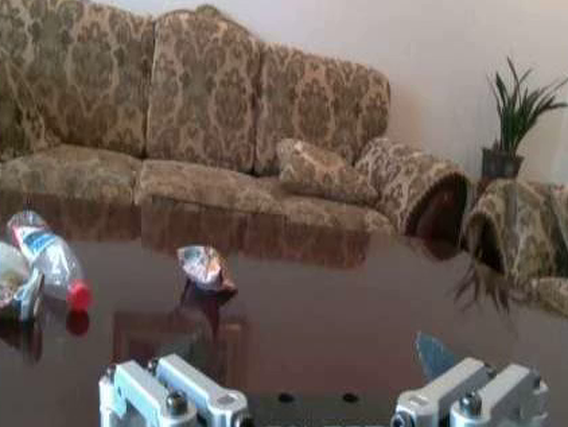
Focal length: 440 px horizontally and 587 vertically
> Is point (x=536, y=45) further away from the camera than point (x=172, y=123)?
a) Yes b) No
a
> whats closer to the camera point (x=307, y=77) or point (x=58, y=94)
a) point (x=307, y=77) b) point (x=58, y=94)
b
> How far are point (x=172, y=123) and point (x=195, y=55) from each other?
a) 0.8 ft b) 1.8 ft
a
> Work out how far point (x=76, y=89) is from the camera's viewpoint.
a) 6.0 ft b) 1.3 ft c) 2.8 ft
a
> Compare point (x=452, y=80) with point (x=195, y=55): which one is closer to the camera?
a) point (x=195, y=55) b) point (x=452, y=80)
a
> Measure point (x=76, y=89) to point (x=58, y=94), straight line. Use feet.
0.2 ft
